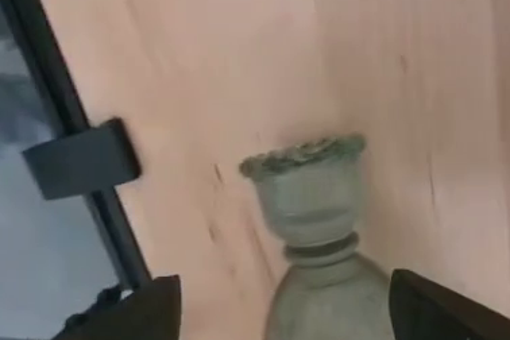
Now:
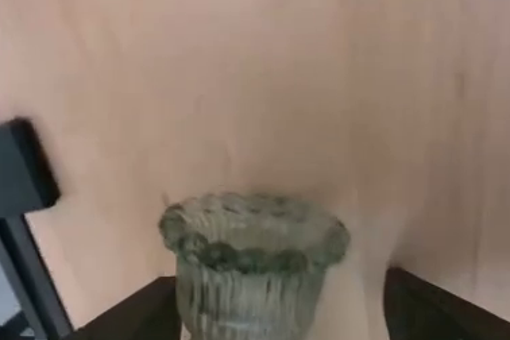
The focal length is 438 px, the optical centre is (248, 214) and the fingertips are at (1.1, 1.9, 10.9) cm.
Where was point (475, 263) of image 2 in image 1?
[432, 188]
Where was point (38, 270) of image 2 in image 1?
[125, 231]
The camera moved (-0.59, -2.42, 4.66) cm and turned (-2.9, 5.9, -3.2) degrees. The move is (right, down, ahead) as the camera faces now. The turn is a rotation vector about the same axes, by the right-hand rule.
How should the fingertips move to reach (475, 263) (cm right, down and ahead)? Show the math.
Match in image 1: (432, 188)
Lens distortion: small
Corrected for the turn = (432, 188) rotated by (2.9, -5.9, 3.2) degrees = (383, 176)
Parallax in x = 383 - 475 = -92 px
Pixels from centre = 383 - 248 = 135 px
Depth = (focal length * move right - pixels from centre * move ahead) / parallax = (438 * (-0.59) - 135 * 4.66) / (-92) = (-258.42 - 629.1) / (-92) = -887.52 / (-92) = 9.6 cm
Right of the camera = (x - centre x) * depth / focal length = (475 - 248) * 9.6 / 438 = 5.0 cm
Down from the camera = (y - centre y) * depth / focal length = (263 - 214) * 9.6 / 438 = 1.1 cm
Offset = (right, down, depth) - fingertips = (5.0, 1.1, 9.6) - (1.1, 1.9, 10.9) = (3.9, -0.8, -1.3) cm
Between the fingers? maybe
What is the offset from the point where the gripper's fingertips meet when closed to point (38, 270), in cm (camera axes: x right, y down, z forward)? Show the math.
Match in image 1: (125, 231)
Lens distortion: small
Corrected for the turn = (125, 231) rotated by (2.9, -5.9, 3.2) degrees = (75, 201)
Parallax in y = 201 - 270 = -69 px
Pixels from centre = 201 - 214 = -13 px
Depth = (focal length * move down - pixels from centre * move ahead) / parallax = (438 * (-2.42) - (-13) * 4.66) / (-69) = (-1059.96 - (-60.58)) / (-69) = -999.38 / (-69) = 14.5 cm
Right of the camera = (x - centre x) * depth / focal length = (38 - 248) * 14.5 / 438 = -7.0 cm
Down from the camera = (y - centre y) * depth / focal length = (270 - 214) * 14.5 / 438 = 1.9 cm
Offset = (right, down, depth) - fingertips = (-7.0, 1.9, 14.5) - (1.1, 1.9, 10.9) = (-8.1, 0.0, 3.6) cm
Between the fingers? no
